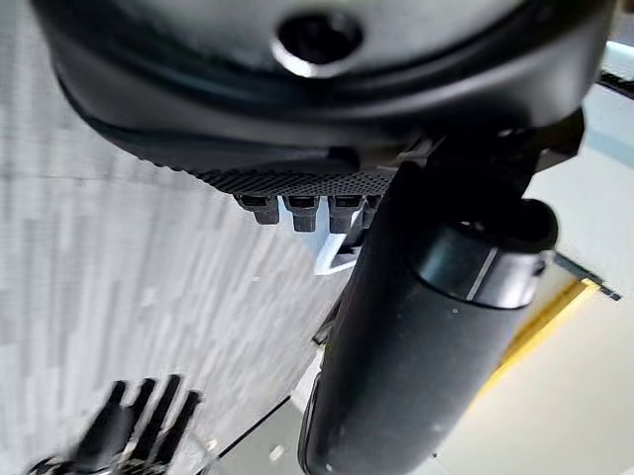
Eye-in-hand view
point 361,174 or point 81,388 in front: Point 361,174
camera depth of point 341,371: 65 millimeters
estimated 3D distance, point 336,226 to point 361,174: 101 millimeters
